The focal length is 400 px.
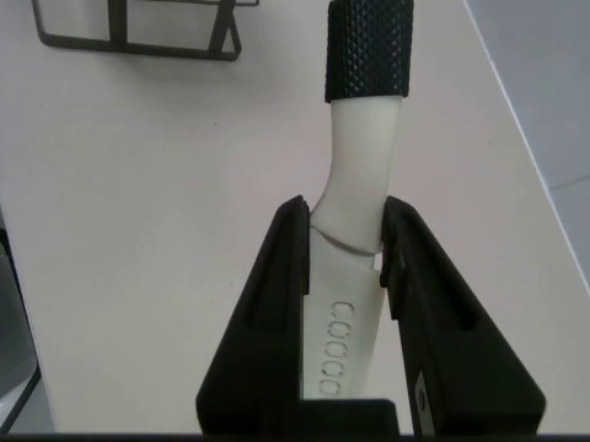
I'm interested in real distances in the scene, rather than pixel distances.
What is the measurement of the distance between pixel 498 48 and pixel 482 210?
223 millimetres

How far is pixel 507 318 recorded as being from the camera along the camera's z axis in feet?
1.234

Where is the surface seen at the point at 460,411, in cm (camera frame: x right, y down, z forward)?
(2.6, 3.0, 6.1)

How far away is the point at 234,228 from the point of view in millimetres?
299

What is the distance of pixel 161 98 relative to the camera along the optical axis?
0.996 feet

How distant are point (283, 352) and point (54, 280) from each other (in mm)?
234

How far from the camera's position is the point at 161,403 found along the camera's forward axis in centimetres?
25.7

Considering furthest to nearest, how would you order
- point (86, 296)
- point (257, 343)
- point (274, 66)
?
point (274, 66)
point (86, 296)
point (257, 343)

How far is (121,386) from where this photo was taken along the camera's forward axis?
25.2 centimetres

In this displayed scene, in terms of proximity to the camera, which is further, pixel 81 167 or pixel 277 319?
pixel 81 167

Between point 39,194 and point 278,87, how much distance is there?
19.5cm

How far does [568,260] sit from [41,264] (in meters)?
0.496

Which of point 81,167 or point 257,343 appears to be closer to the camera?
point 257,343

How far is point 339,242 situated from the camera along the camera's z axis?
0.365ft

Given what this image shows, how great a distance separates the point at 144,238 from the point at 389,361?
8.32 inches

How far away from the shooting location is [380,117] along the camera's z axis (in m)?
0.100

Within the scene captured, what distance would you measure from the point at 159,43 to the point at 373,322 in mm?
286

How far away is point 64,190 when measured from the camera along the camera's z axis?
0.266 m

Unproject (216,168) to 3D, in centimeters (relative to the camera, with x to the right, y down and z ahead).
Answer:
(-5.9, -3.9, 30.6)

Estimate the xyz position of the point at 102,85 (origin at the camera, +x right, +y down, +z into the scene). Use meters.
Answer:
(-0.137, -0.097, 0.291)

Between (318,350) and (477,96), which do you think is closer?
(318,350)

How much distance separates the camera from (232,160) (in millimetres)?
312

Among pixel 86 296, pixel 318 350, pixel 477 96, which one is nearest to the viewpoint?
pixel 318 350
